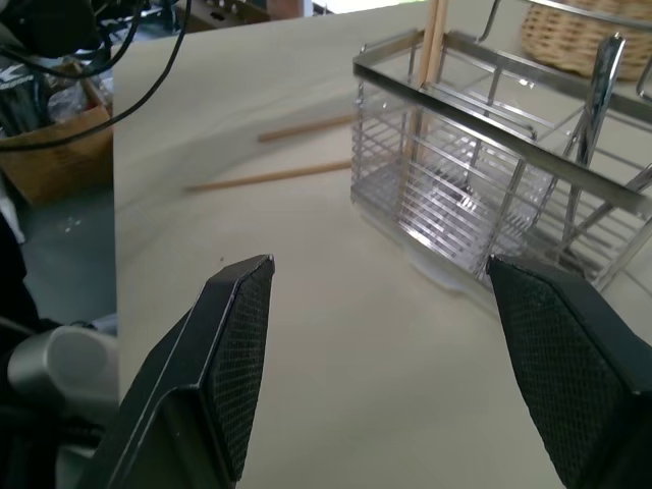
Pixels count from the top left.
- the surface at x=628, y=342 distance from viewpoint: 2.4 in
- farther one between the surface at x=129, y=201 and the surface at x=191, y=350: the surface at x=129, y=201
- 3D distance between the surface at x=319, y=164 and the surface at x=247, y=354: 13.9 in
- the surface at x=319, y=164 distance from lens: 16.3 in
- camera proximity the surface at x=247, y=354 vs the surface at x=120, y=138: the surface at x=247, y=354
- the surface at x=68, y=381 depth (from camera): 16.2 in
